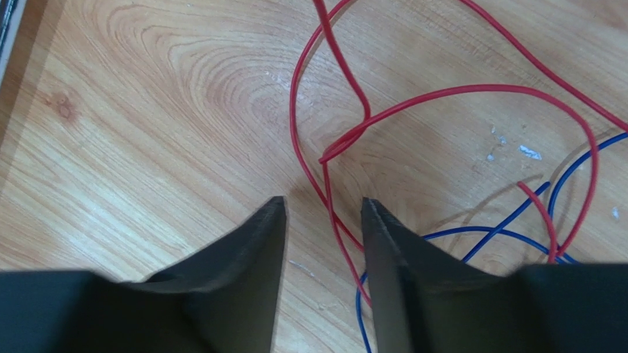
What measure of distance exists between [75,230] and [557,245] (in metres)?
0.217

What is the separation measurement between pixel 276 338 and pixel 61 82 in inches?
6.02

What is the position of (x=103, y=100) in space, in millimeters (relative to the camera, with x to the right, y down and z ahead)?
(-93, -34, 167)

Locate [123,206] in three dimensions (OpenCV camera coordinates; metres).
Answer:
(-0.089, 0.014, 0.179)

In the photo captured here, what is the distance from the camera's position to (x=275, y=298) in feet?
0.398

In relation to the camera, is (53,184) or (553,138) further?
(53,184)

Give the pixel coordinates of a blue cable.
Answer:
[506, 220]

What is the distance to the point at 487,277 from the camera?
0.241ft

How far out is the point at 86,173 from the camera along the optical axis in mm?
179

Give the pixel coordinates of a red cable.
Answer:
(448, 92)

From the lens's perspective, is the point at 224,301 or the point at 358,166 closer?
the point at 224,301

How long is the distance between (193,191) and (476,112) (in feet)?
0.399

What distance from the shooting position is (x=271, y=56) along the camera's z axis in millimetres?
145

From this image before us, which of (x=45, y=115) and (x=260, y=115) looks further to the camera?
(x=45, y=115)

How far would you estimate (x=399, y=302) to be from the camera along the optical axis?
0.077 metres

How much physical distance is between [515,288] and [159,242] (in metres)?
0.172

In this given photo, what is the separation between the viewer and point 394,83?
13.7 cm

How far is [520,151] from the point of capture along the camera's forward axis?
13.3cm

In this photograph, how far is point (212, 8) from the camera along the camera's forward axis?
0.145 metres
